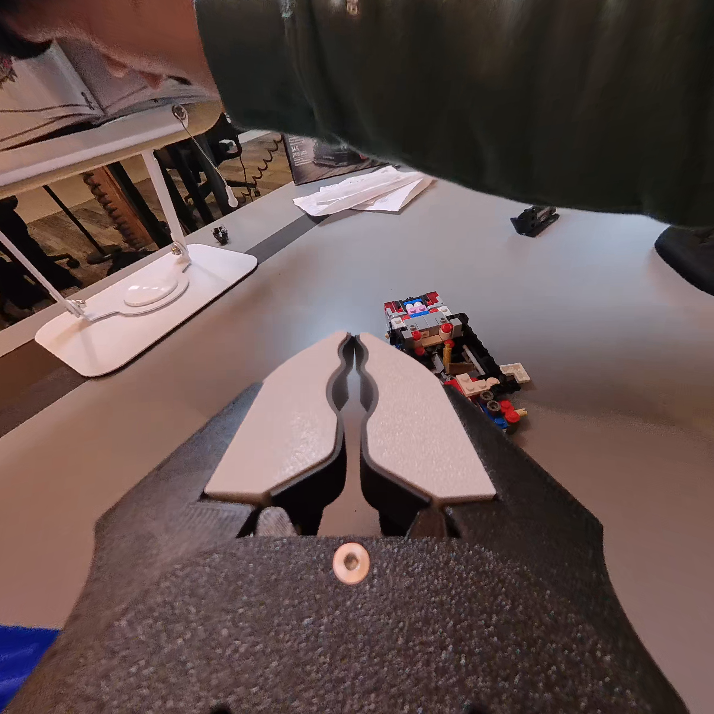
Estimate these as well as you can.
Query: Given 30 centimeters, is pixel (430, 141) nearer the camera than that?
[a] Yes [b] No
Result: [a]
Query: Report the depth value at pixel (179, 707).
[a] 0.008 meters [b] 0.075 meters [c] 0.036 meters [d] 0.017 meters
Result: [c]
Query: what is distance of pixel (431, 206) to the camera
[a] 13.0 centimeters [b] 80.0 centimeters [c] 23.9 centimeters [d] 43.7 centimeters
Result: [d]
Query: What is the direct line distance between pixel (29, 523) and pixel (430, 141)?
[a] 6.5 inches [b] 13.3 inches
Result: [b]
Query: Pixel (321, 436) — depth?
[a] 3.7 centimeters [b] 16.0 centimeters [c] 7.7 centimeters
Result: [c]
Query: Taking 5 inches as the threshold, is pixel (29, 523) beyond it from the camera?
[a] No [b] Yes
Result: [b]
